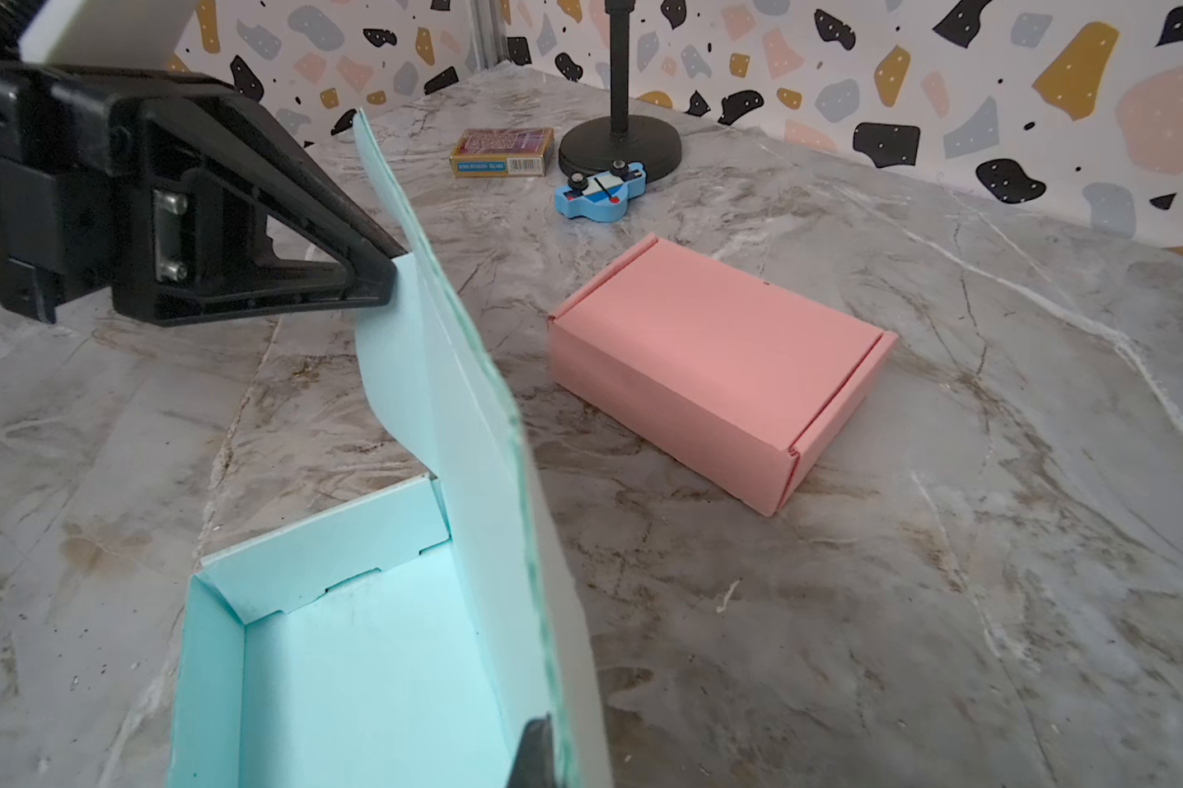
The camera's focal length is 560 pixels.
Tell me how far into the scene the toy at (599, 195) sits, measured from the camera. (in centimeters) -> Roughly 44.9 centimeters.
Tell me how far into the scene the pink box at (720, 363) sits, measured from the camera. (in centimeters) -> Roughly 27.8 centimeters.
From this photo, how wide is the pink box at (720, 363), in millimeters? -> Close to 108 millimeters.
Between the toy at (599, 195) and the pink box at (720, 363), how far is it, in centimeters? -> Around 23.1 centimeters.
